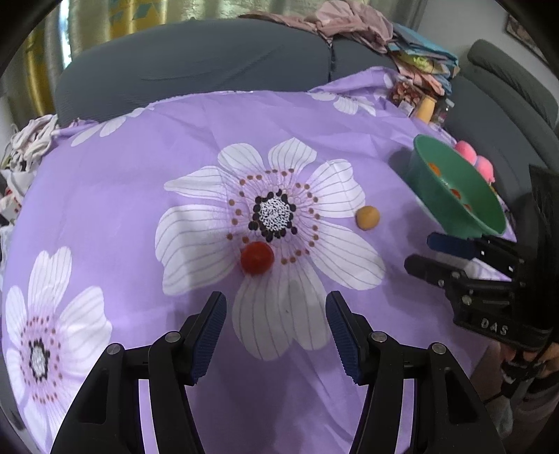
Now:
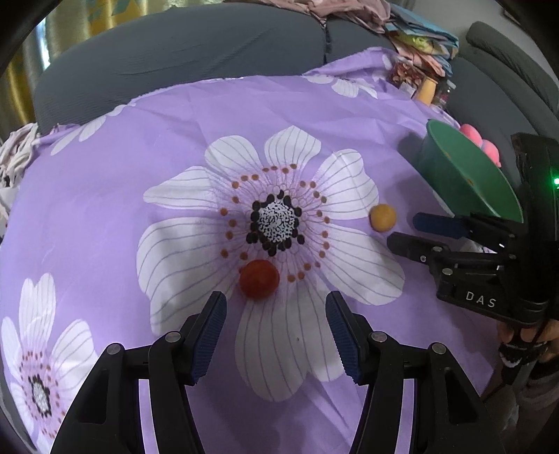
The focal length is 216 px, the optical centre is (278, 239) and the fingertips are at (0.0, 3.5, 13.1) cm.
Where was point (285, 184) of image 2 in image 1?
[283, 185]
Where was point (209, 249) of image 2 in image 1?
[217, 232]
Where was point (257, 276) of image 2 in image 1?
[255, 256]
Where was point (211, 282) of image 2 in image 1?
[216, 257]
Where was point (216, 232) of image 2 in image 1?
[224, 218]
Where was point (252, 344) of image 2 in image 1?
[247, 311]
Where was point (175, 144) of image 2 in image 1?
[191, 146]
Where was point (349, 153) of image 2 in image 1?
[341, 162]
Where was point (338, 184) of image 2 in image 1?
[329, 187]
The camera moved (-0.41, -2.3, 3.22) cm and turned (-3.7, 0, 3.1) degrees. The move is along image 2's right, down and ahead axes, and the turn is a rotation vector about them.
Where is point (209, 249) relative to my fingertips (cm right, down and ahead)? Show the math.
Match in image 1: (217, 232)
Lens distortion: small
Without the rotation = (217, 232) rotated by (3.7, 0, -3.1) degrees = (216, 221)
Disparity in y = 221 − 249 = -28 px
Pixels from centre = 221 − 239 = -18 px
Depth = (focal length × move down − pixels from centre × move ahead) / disparity = (216 × (-2.3) − (-18) × 3.22) / (-28) = (-496.8 − (-57.96)) / (-28) = -438.84 / (-28) = 15.7 cm
Right of the camera ≈ -5.2 cm
Down from the camera ≈ 0.8 cm
From the fingertips = (right, down, depth) − fingertips = (-5.2, 0.8, 15.7) − (0.0, 3.5, 13.1) = (-5.2, -2.7, 2.6) cm
Between the fingers? no
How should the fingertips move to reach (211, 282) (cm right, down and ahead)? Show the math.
Match in image 1: (216, 257)
Lens distortion: small
Without the rotation = (216, 257) rotated by (3.7, 0, -3.1) degrees = (217, 246)
Disparity in y = 246 − 282 = -36 px
Pixels from centre = 246 − 239 = 7 px
Depth = (focal length × move down − pixels from centre × move ahead) / disparity = (216 × (-2.3) − 7 × 3.22) / (-36) = (-496.8 − 22.54) / (-36) = -519.34 / (-36) = 14.4 cm
Right of the camera ≈ -4.7 cm
Down from the camera ≈ 3.0 cm
From the fingertips = (right, down, depth) − fingertips = (-4.7, 3.0, 14.4) − (0.0, 3.5, 13.1) = (-4.7, -0.5, 1.3) cm
Between the fingers? maybe
